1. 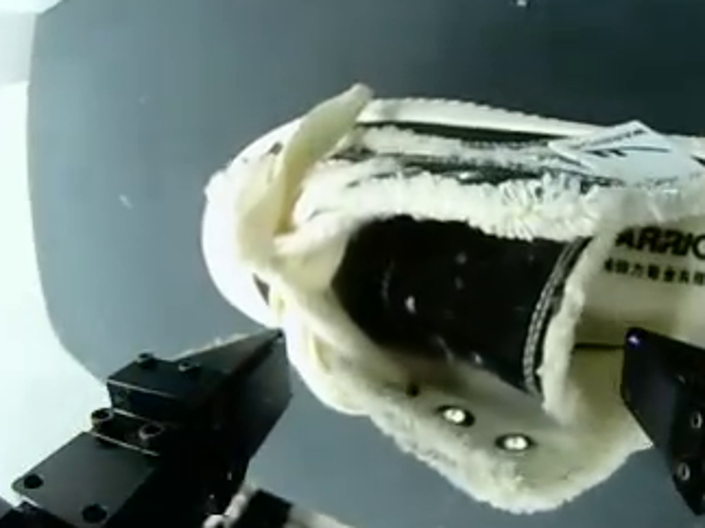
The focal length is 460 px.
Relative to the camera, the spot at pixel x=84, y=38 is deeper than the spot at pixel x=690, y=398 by 25.0 centimeters.
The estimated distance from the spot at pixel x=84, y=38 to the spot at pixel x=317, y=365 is 35.7 centimeters.
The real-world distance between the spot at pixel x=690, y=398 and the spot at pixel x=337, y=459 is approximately 23.5 centimeters.
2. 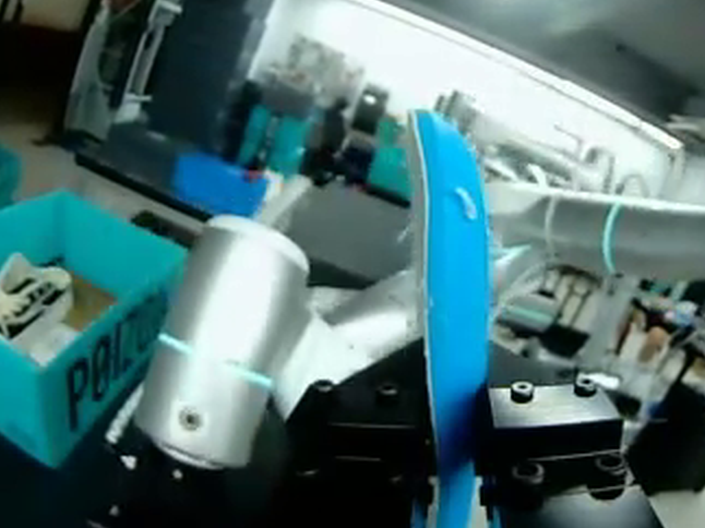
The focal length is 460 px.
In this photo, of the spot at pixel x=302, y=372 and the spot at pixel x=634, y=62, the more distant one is the spot at pixel x=634, y=62.
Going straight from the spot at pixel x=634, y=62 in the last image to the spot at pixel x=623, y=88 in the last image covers 33.1 centimeters.
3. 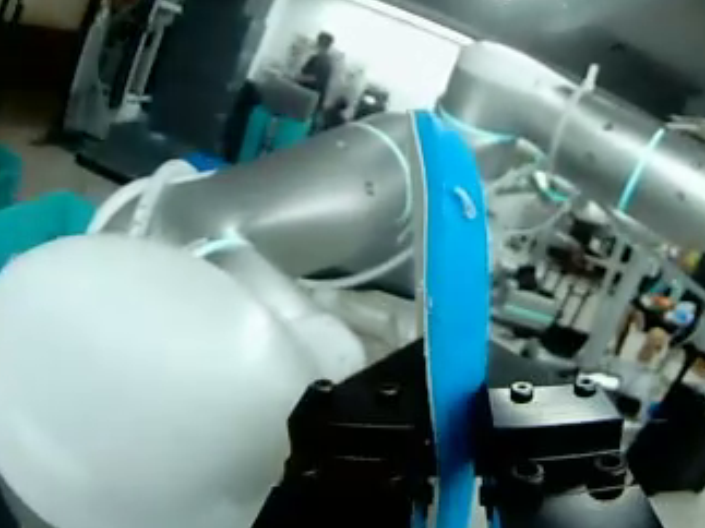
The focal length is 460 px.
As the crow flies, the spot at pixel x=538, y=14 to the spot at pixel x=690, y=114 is 214.1 centimeters.
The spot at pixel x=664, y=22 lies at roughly 267.9 centimeters from the camera.
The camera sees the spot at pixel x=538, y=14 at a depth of 367.8 centimeters.
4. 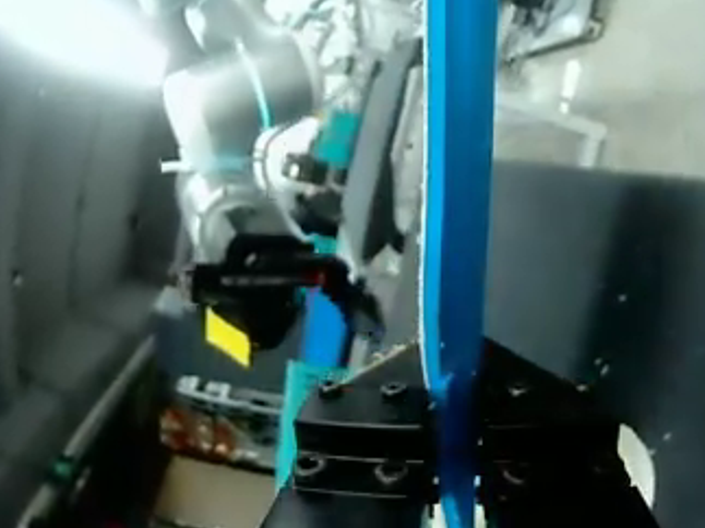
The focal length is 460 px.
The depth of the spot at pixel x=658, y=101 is 107.6 centimeters.
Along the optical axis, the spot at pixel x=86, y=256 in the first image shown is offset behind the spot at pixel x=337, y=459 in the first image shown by 11.0 centimeters.
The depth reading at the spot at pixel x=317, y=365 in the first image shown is 13.3 centimeters.
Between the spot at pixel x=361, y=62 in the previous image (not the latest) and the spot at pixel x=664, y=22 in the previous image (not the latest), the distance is 287.7 centimeters.
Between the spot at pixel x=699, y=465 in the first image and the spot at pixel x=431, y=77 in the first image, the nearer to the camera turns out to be the spot at pixel x=699, y=465 in the first image.
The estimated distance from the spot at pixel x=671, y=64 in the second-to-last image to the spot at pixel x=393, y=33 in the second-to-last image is 280.9 centimeters.
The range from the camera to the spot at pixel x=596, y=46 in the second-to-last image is 383.0 centimeters.
